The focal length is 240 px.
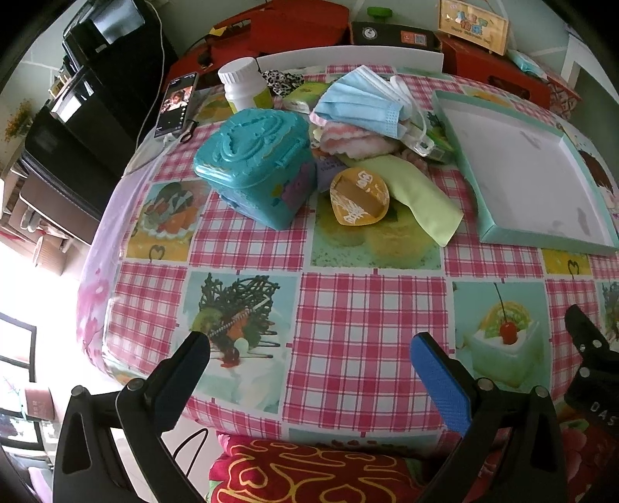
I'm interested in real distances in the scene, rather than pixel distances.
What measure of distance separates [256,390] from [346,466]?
91 millimetres

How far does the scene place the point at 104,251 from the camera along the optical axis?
26.0cm

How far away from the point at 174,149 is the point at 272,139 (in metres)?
0.275

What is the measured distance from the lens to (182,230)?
0.788ft

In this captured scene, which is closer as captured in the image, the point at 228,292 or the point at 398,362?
the point at 398,362

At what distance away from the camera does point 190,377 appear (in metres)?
0.080

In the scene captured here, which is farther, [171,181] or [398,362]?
[171,181]

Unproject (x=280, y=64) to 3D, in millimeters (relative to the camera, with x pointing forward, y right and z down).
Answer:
(376, -60, -439)

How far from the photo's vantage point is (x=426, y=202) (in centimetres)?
16.7

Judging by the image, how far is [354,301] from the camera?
0.594 feet

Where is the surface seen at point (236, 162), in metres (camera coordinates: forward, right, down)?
(0.145, -0.049, -0.070)

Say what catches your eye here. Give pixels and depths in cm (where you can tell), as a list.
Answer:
- red cushion (310, 472)
- pink-and-white fluffy cloth (355, 141): 19.0 cm
- orange jelly cup (359, 197): 18.5 cm
- white bottle (243, 84): 22.2 cm
- light green pouch (416, 194): 17.1 cm
- phone (176, 104): 32.9 cm

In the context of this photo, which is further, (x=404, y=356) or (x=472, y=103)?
(x=472, y=103)

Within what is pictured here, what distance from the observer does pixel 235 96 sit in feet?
0.772

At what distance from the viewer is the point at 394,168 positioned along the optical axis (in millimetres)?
184

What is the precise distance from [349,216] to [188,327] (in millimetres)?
179

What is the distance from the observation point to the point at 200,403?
0.167 meters

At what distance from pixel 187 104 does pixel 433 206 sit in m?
0.447
